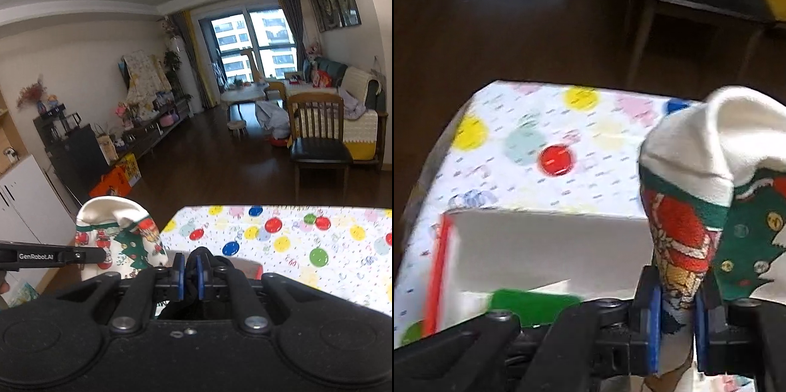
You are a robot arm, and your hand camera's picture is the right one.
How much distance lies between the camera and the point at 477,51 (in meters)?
1.74

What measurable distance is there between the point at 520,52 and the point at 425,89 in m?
0.39

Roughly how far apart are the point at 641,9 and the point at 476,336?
1.49m

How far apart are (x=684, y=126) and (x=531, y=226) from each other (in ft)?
0.72

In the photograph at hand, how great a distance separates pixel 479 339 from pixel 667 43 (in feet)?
6.20

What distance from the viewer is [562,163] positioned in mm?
504

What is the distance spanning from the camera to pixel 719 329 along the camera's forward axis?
3.97 inches

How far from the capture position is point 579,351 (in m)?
0.08

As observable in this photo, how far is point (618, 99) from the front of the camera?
57.8cm

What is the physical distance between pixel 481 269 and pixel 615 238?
107mm

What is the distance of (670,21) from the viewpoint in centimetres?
193.1

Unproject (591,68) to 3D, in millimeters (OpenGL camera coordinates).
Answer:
(1, 459, -1769)

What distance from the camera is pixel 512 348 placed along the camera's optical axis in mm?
92

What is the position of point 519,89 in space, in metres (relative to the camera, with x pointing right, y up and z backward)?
(-0.083, 0.121, -0.563)

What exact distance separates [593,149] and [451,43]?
4.687 feet

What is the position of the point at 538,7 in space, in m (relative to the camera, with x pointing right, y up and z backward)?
(-0.231, 0.773, -1.974)

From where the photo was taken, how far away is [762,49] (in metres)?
1.99

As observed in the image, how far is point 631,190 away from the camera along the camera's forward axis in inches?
19.62
